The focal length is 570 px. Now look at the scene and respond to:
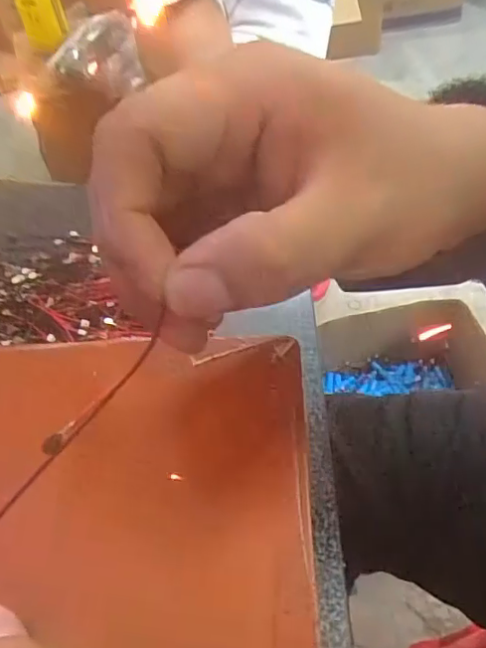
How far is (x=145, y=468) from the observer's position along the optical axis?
21.0 centimetres

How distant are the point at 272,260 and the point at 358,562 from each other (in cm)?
47.5

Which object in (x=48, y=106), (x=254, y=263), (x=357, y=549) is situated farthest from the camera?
(x=48, y=106)

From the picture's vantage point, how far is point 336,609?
27.2 cm

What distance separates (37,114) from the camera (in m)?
1.38

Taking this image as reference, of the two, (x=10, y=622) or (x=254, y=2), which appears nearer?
(x=10, y=622)

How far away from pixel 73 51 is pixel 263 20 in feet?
1.75

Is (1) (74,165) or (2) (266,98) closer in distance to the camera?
(2) (266,98)

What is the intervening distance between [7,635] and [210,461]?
87 millimetres

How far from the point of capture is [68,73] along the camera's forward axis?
127.2 centimetres

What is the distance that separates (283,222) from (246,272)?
0.050 ft

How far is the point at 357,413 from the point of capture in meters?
0.48

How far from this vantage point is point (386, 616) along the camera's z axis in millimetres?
898

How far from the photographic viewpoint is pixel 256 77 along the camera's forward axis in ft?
0.47

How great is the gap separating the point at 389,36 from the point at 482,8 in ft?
1.30

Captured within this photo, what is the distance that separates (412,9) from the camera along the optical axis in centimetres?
195.4

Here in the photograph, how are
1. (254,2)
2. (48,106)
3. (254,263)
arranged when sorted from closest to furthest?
(254,263) → (254,2) → (48,106)

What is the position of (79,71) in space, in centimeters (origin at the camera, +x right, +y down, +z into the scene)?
(-35.3, -54.5, 127.9)

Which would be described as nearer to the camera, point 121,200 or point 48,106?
point 121,200

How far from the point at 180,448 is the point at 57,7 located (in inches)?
55.95

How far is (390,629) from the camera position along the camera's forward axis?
89.0 centimetres

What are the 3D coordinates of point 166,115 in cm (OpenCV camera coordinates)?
(-1.8, -5.0, 14.1)

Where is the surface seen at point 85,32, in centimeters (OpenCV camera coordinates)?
(-36.6, -68.0, 138.6)
